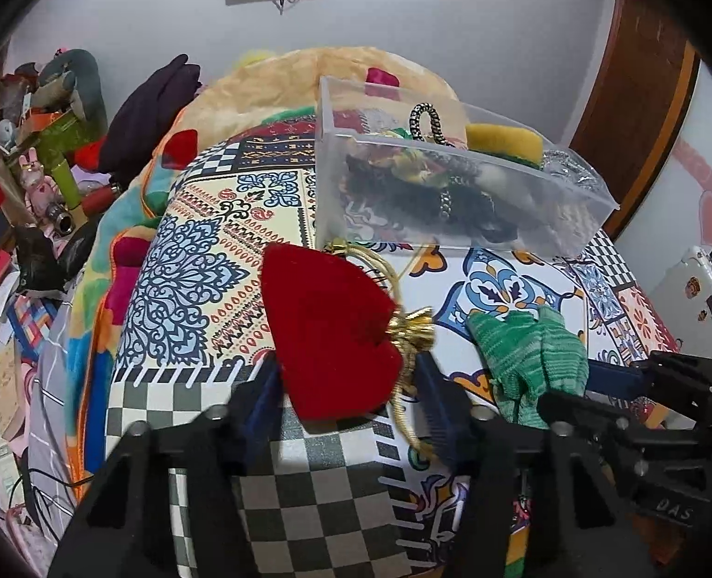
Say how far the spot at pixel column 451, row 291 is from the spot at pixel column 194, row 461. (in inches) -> 6.2 in
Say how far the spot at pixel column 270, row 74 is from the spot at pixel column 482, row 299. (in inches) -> 25.5 in
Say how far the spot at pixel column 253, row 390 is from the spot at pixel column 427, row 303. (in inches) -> 4.3 in
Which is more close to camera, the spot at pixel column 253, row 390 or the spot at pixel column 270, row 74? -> The spot at pixel column 253, row 390
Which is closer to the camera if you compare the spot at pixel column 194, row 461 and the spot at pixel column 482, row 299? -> The spot at pixel column 194, row 461
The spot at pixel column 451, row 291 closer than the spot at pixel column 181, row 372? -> No
